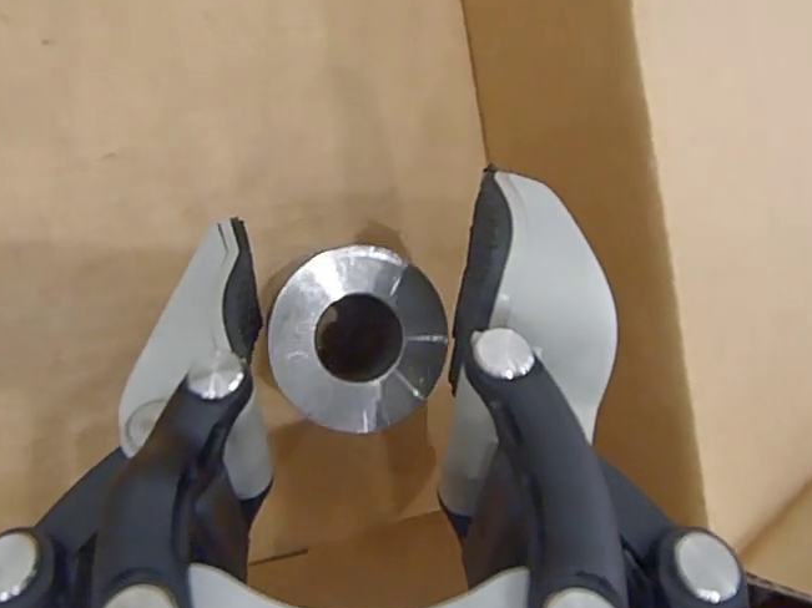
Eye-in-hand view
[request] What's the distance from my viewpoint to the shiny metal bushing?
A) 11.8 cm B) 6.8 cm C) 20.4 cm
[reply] A
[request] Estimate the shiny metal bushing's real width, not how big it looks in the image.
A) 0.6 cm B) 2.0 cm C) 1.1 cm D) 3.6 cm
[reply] D
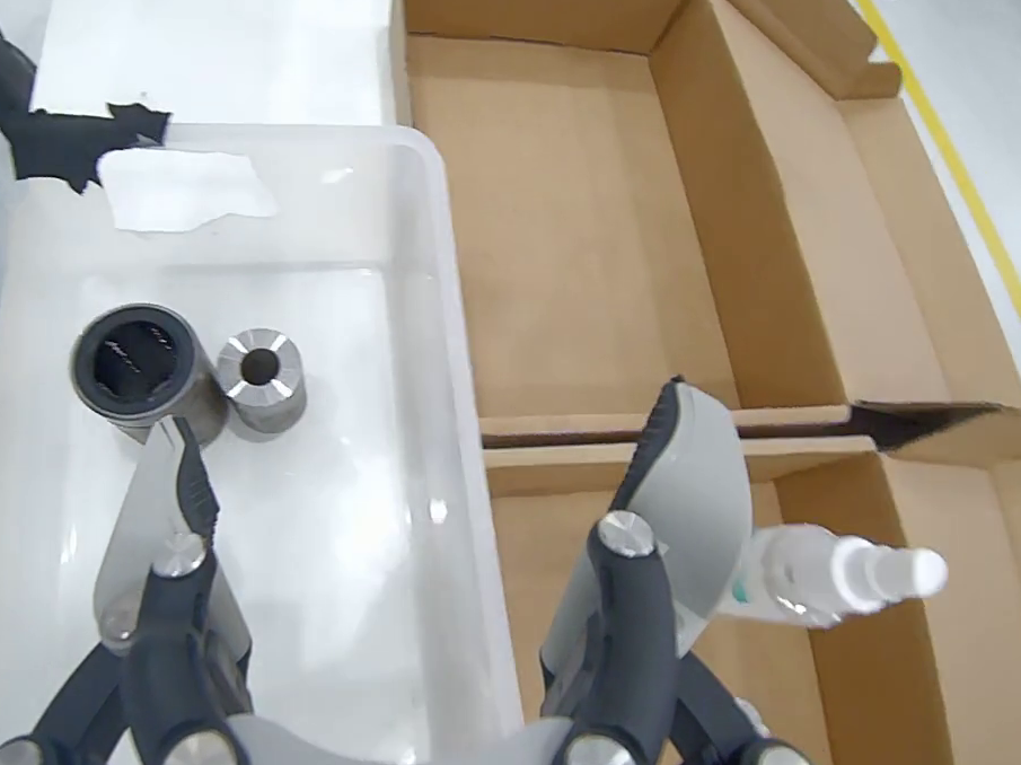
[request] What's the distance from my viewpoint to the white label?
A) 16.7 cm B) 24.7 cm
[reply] B
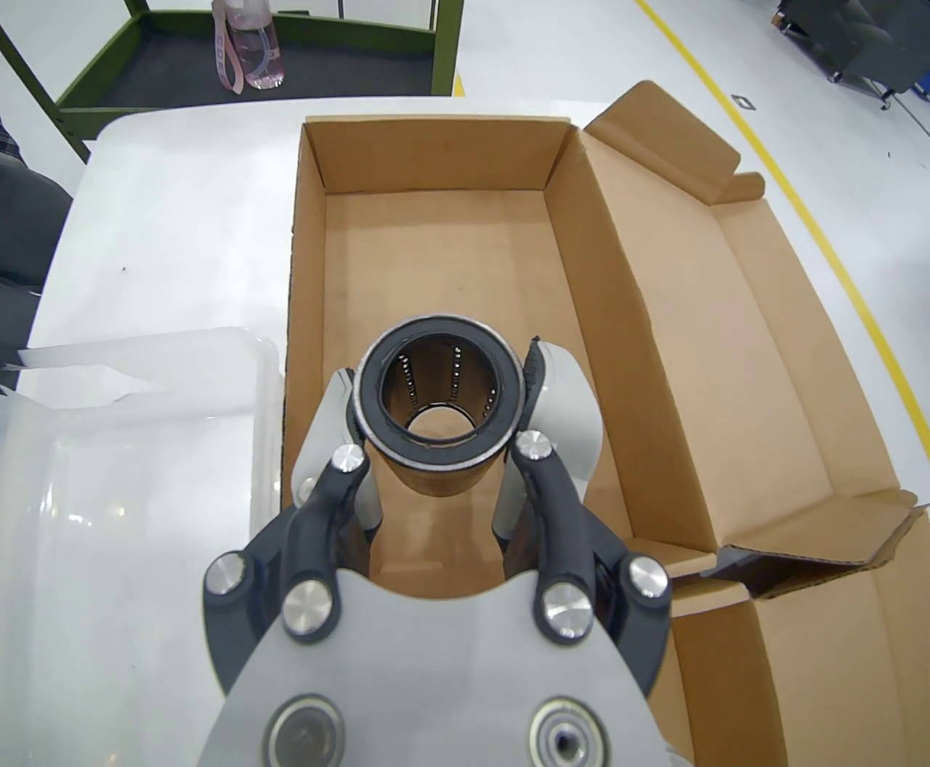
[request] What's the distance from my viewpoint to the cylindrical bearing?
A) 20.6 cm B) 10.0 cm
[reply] B
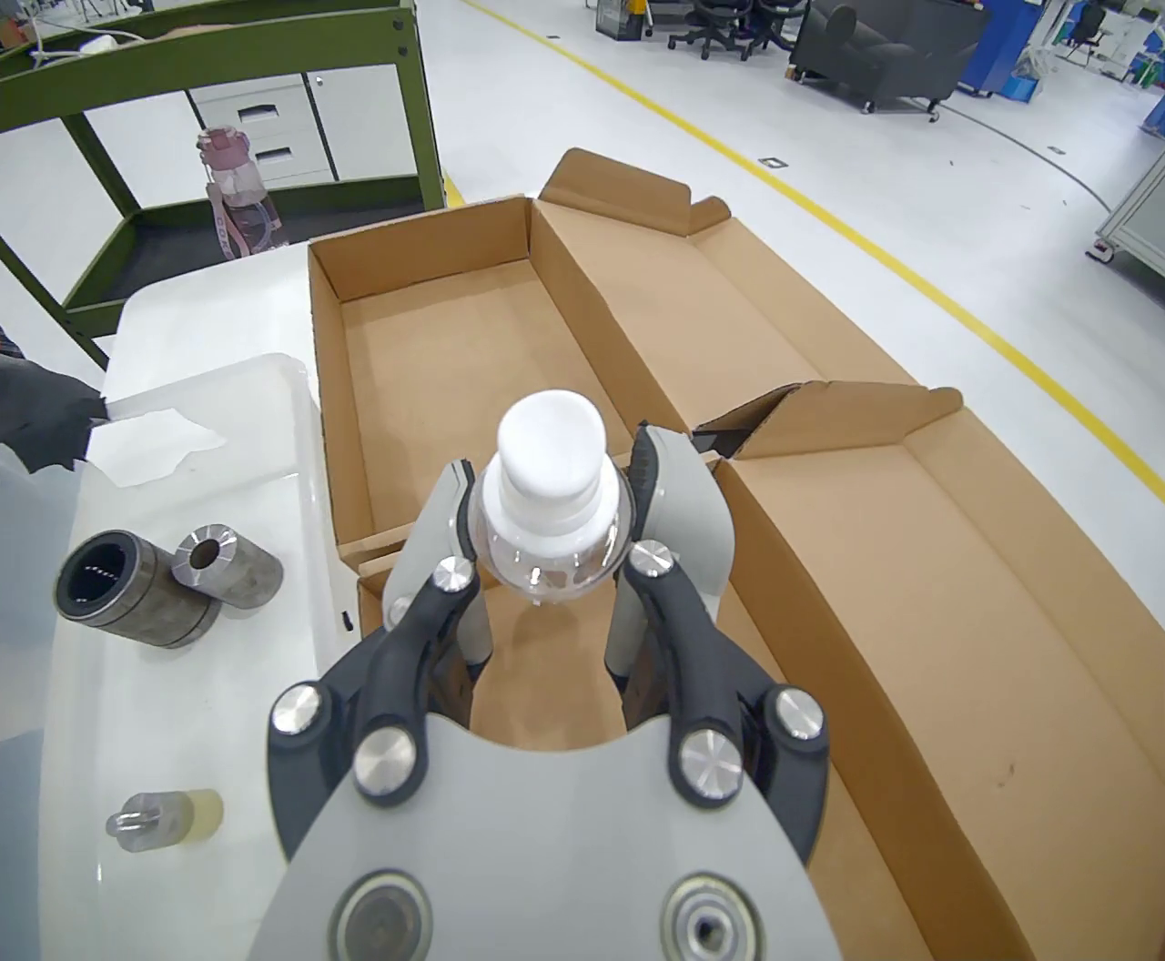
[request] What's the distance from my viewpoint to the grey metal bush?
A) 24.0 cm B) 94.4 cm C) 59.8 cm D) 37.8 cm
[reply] A
